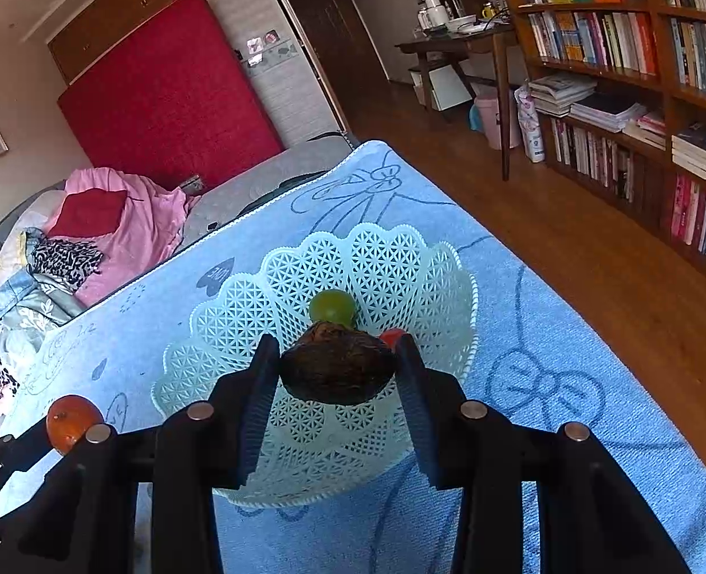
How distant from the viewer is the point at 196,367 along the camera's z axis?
9.52 inches

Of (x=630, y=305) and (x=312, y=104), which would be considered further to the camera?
(x=312, y=104)

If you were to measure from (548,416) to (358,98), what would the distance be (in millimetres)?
5133

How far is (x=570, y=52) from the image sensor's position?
1.005m

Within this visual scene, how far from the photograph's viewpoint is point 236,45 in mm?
2543

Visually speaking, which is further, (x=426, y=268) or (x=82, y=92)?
(x=82, y=92)

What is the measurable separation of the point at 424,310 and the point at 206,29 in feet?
10.293

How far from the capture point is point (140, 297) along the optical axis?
499mm

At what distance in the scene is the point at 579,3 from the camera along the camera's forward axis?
0.749 m

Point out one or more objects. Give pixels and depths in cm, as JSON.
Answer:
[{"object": "dark brown fruit", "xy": [338, 368], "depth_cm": 11.4}]

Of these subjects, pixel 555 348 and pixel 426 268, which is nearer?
pixel 555 348

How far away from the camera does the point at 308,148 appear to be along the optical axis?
6.600ft

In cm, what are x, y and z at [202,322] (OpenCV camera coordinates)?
(-12.0, 3.0, 26.4)

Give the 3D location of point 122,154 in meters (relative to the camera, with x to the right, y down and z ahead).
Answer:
(-2.178, -1.210, 2.636)

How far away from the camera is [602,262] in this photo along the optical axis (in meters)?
1.018

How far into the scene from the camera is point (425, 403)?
84 millimetres

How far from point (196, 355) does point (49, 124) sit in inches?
139.58

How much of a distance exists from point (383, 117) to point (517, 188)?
88.80 inches
